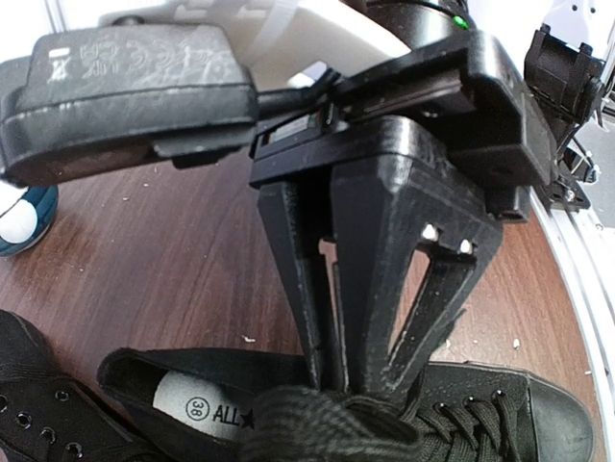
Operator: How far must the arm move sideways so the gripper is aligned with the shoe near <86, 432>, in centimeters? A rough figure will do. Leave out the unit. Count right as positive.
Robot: -11
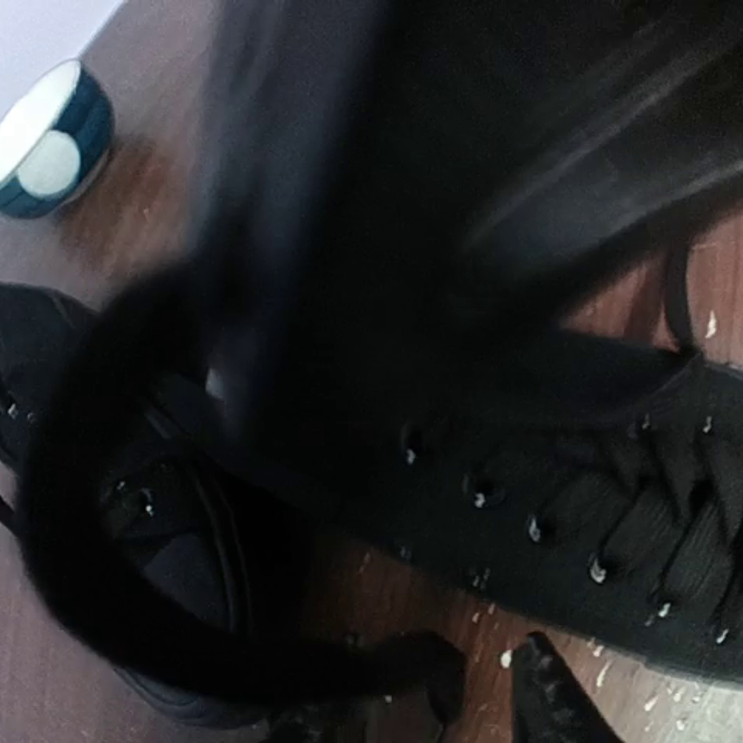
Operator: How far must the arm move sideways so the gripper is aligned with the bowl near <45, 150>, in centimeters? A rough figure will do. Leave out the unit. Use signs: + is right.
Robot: -23
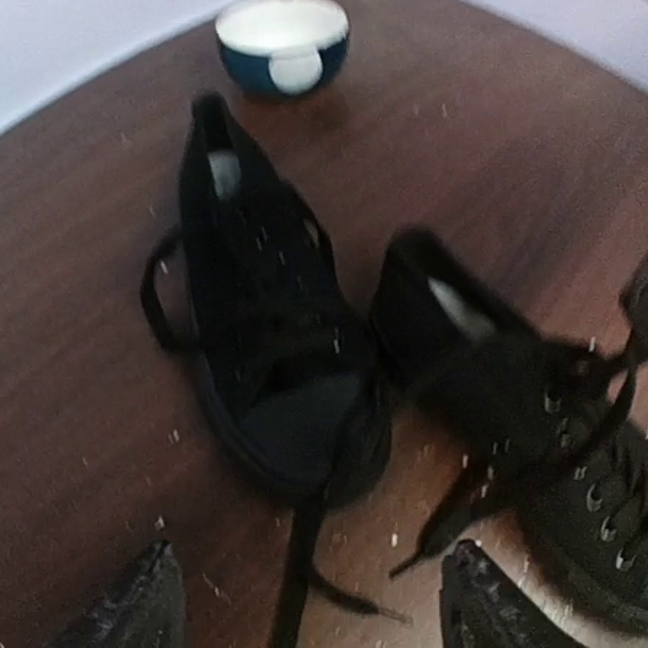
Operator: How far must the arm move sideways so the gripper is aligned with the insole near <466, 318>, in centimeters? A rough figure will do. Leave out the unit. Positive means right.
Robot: 7
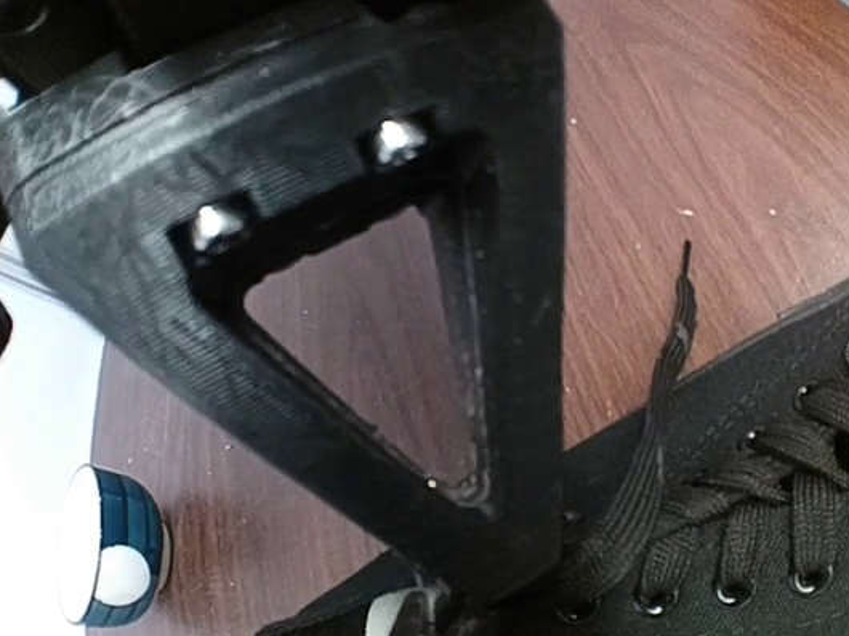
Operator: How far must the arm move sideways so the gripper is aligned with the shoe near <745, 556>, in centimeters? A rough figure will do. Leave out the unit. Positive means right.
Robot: 6
